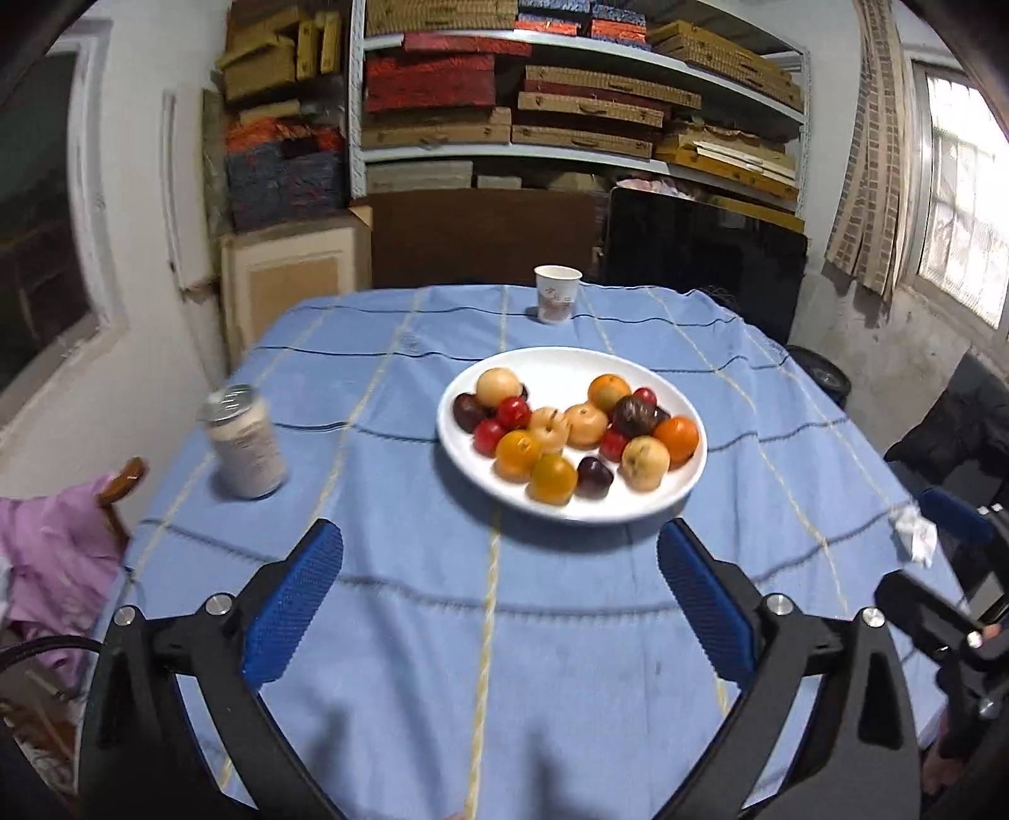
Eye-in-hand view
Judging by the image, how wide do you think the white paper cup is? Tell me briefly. Probably around 61 mm.
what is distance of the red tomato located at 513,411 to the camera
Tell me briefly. 341 mm from the camera.
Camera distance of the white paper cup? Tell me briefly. Depth: 553 mm.
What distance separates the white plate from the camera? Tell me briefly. 448 mm.
